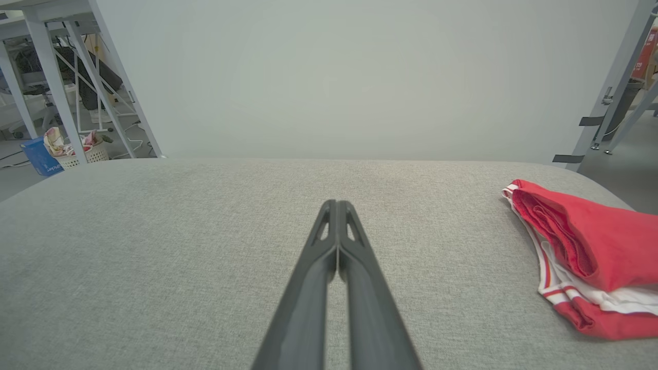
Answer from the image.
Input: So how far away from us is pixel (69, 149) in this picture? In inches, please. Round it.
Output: Pixel (69, 149) sits about 52 inches away.
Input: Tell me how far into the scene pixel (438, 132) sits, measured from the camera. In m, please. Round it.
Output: About 0.61 meters.
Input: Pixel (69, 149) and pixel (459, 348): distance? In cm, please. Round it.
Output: About 191 centimeters, straight-line.
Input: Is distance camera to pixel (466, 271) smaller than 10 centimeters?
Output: no
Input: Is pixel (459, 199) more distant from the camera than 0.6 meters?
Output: no
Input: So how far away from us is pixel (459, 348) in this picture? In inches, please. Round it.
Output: Pixel (459, 348) sits about 7 inches away.
